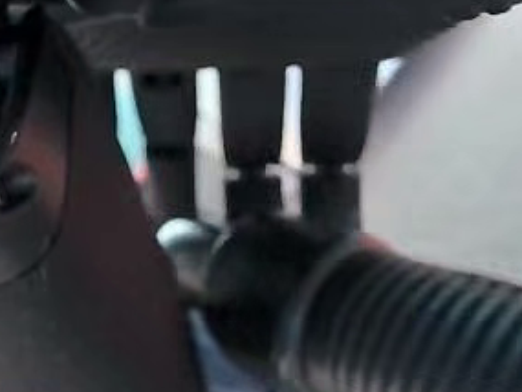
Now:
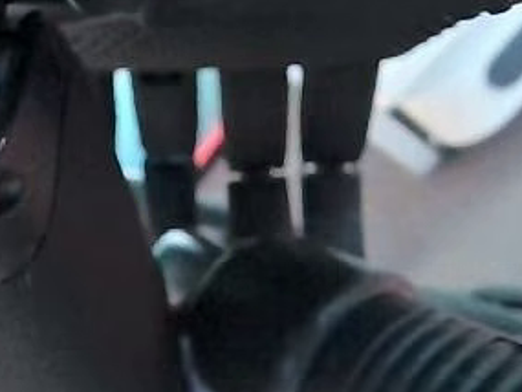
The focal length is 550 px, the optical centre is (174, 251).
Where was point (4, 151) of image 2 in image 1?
on the gripper
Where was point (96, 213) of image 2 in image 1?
on the gripper
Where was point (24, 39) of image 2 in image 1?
on the gripper
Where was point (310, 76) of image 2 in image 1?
on the gripper
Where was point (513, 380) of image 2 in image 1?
on the gripper
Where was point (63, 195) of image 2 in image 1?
on the gripper
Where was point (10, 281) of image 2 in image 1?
on the gripper
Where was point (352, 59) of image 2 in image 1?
on the gripper
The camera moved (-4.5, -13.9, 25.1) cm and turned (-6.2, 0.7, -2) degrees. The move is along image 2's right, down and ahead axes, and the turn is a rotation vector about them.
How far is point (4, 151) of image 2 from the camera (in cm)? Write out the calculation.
Same point in image 1: it moves with the camera, so can't triangulate
Depth ~ 6.0 cm
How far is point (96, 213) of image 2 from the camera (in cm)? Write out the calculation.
Same point in image 1: it moves with the camera, so can't triangulate
Depth ~ 7.4 cm
